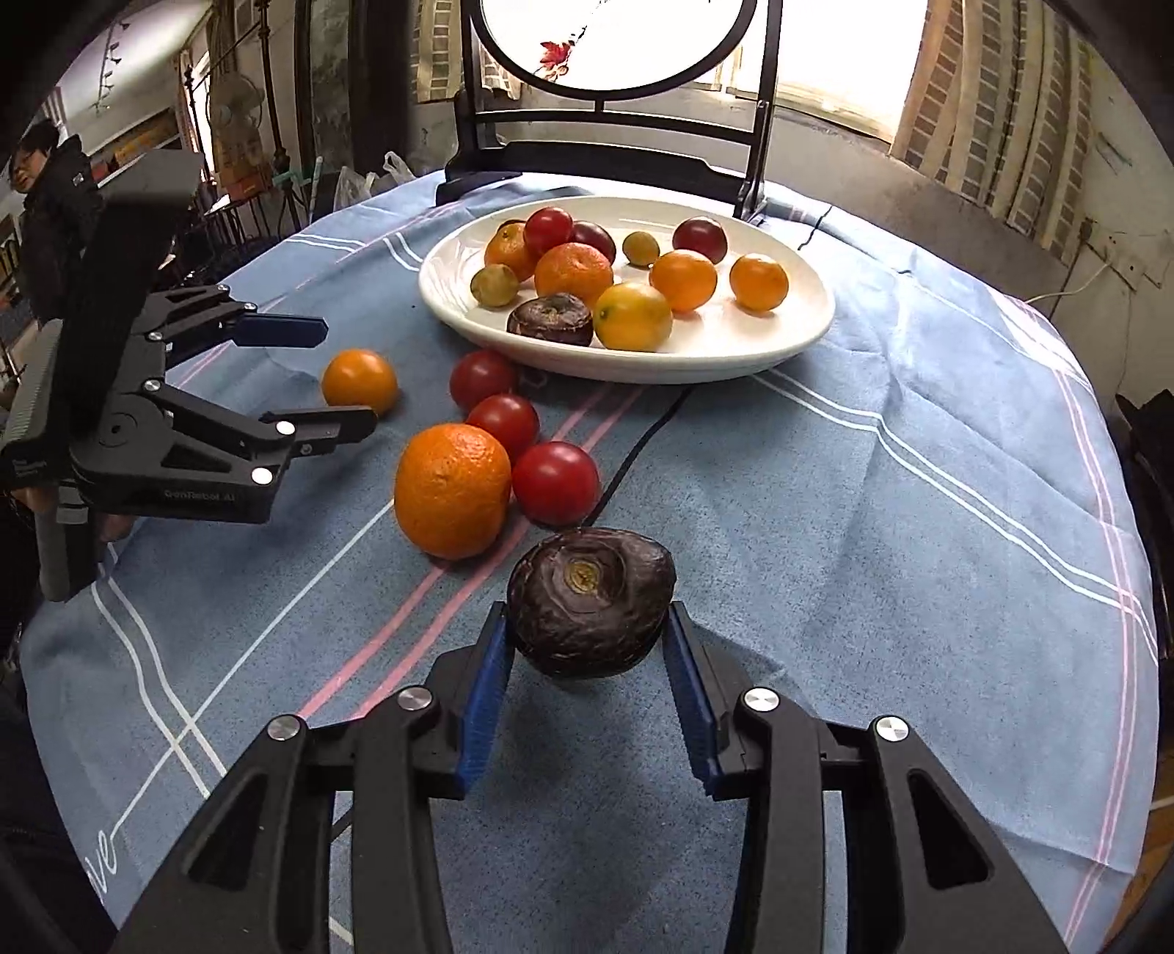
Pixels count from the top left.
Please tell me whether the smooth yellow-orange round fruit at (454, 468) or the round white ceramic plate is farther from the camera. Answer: The round white ceramic plate
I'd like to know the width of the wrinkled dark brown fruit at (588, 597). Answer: 0.042 meters
